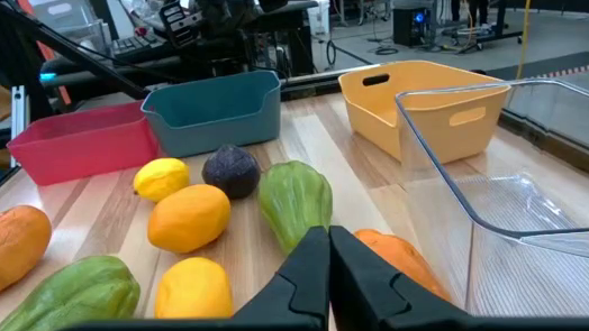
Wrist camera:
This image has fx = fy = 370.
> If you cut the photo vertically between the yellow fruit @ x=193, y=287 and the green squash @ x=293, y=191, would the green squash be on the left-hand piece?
No.
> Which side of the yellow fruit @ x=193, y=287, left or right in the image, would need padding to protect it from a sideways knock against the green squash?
Right.
